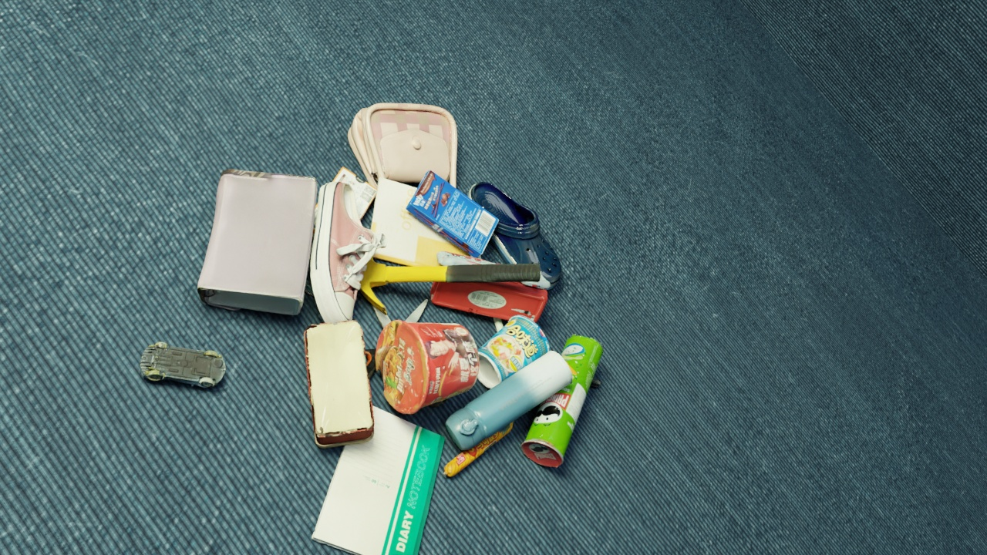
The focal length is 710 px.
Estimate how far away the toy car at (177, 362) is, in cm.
94.4
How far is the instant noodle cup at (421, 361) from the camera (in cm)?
105.7
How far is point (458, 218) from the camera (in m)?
1.244
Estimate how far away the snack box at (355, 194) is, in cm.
120.3
